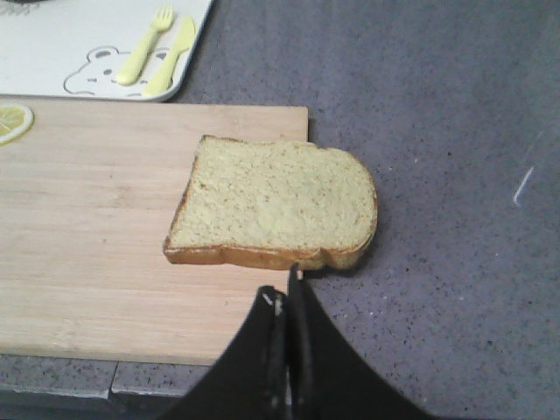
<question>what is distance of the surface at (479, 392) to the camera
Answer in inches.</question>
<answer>Roughly 10.0 inches.</answer>
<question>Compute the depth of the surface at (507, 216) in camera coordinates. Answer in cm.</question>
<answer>Roughly 33.7 centimetres.</answer>
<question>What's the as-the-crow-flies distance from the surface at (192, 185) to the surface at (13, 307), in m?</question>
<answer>Roughly 0.139 metres.</answer>
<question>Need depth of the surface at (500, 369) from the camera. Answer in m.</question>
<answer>Roughly 0.263 metres.</answer>
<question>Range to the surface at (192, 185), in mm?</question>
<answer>Roughly 321 millimetres.</answer>
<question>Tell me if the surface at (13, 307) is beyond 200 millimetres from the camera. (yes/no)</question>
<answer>Yes.</answer>
